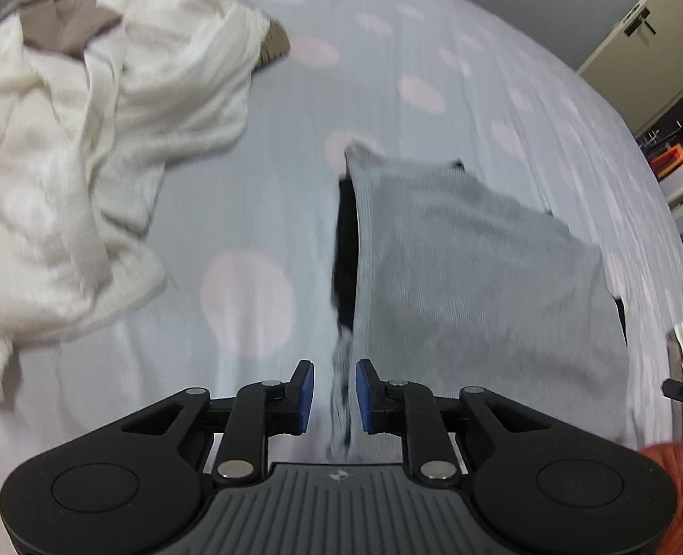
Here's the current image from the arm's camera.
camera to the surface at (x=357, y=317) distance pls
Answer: The camera is 221 mm from the surface at (x=357, y=317).
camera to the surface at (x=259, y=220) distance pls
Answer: The camera is 239 mm from the surface at (x=259, y=220).
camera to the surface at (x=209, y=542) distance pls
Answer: The camera is 39 mm from the surface at (x=209, y=542).
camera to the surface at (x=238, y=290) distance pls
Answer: The camera is 214 mm from the surface at (x=238, y=290).
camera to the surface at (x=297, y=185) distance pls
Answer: The camera is 260 mm from the surface at (x=297, y=185).
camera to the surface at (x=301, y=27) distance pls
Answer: The camera is 362 mm from the surface at (x=301, y=27).
